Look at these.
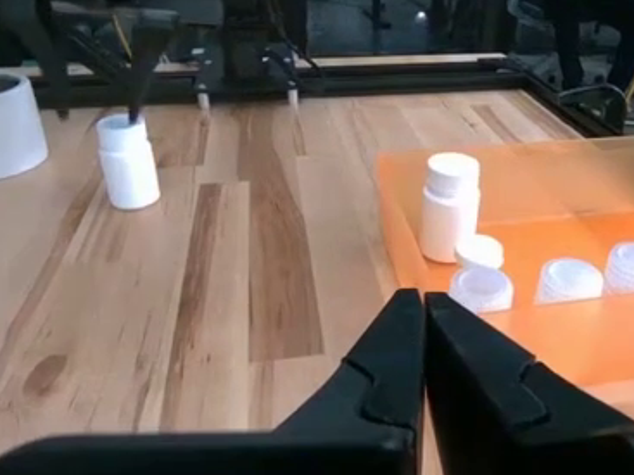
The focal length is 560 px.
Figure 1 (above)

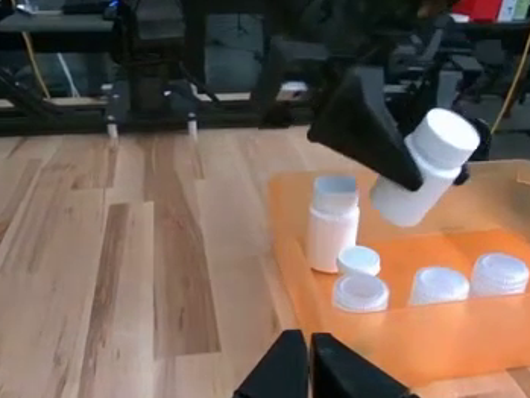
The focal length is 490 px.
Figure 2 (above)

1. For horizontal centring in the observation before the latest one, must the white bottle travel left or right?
right
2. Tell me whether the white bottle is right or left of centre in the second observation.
right
